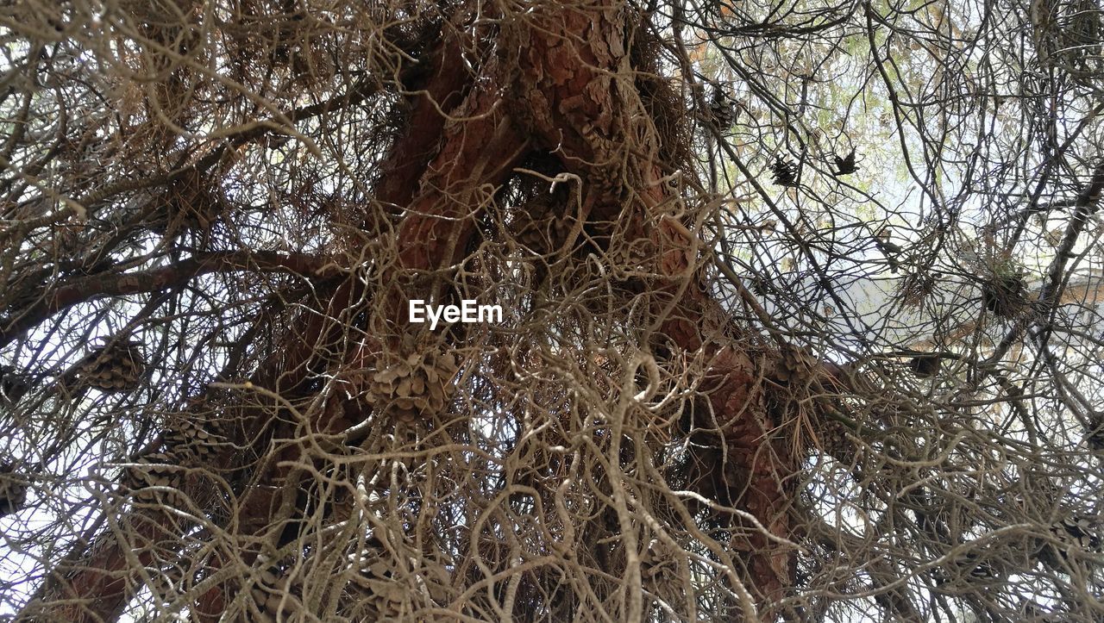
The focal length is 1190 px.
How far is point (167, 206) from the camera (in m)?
1.07
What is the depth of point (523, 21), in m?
0.98
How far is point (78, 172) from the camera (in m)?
1.02
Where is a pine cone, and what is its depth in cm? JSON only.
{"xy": [413, 383], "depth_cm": 87.8}
